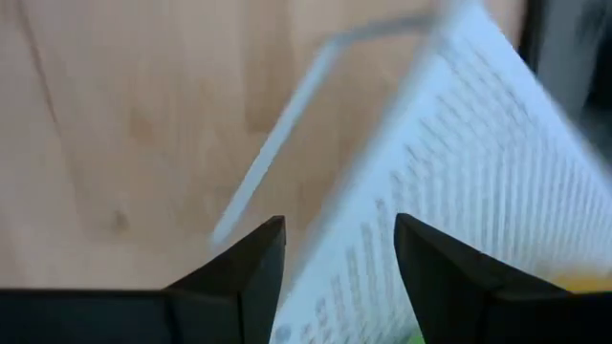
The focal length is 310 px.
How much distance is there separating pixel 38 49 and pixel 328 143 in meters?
0.231

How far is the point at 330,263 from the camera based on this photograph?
152 millimetres

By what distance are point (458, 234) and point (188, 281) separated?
17.5cm

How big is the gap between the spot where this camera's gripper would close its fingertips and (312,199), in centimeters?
21.7

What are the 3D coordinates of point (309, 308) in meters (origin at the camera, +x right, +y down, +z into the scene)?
(0.001, 0.067, 0.155)

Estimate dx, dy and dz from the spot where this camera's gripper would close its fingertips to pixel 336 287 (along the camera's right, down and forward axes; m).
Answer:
(0.004, 0.040, 0.049)

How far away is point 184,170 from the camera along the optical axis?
0.261m

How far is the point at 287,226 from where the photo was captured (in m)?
0.324

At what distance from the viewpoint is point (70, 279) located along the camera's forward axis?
251mm

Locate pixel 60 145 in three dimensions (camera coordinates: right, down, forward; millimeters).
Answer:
(-176, -20, 219)

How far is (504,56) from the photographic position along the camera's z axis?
157 mm

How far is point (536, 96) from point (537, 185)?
6.7 centimetres

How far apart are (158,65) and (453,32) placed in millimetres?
199

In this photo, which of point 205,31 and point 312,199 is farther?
point 312,199

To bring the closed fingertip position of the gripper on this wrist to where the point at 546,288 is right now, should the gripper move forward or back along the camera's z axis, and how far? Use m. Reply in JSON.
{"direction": "back", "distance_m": 0.050}

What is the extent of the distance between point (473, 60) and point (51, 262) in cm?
32.1

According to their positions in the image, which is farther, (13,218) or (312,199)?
(312,199)

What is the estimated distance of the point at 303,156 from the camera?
30.5 centimetres

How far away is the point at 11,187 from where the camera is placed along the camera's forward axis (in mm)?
215

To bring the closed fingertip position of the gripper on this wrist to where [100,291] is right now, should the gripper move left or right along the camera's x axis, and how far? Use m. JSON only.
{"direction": "left", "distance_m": 0.034}

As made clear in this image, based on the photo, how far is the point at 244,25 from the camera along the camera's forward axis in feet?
0.804

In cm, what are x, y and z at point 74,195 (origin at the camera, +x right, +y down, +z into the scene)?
(-17.6, 1.7, 23.3)

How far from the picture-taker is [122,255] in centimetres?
26.2

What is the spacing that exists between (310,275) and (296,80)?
0.605 ft

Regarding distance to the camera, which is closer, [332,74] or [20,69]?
[20,69]
